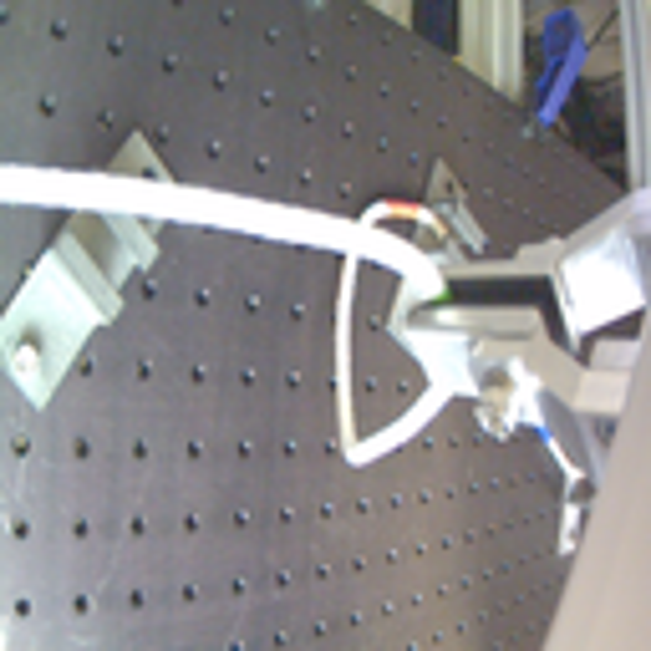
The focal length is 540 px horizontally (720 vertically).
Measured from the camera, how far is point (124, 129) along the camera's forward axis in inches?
8.20

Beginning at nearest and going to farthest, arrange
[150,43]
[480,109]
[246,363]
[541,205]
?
1. [150,43]
2. [246,363]
3. [480,109]
4. [541,205]

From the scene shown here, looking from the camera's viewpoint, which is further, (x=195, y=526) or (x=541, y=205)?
(x=541, y=205)

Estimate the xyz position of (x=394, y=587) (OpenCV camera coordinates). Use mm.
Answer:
(42, 113, 301)

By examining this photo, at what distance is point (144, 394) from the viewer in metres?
0.215

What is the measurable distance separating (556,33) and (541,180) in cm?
9.0

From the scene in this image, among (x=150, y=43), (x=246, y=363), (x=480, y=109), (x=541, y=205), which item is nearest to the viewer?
(x=150, y=43)

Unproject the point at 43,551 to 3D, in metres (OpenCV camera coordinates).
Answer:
(-0.110, 0.065, 0.188)

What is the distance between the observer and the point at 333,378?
0.900ft

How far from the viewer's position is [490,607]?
0.359 metres

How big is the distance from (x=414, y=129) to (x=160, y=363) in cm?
18.1

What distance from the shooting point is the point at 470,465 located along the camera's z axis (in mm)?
340

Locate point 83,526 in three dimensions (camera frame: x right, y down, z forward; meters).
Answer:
(-0.098, 0.060, 0.202)

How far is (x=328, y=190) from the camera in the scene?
0.889 ft

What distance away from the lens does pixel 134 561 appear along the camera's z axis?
211 millimetres

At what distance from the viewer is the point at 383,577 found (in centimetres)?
29.6

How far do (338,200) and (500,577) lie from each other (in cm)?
24.0

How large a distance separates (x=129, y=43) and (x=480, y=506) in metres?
0.296

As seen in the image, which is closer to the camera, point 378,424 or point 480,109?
point 378,424

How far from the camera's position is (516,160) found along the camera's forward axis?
1.227 feet

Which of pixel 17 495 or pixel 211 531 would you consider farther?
pixel 211 531

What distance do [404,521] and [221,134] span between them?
189 millimetres

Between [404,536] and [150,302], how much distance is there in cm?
17.8
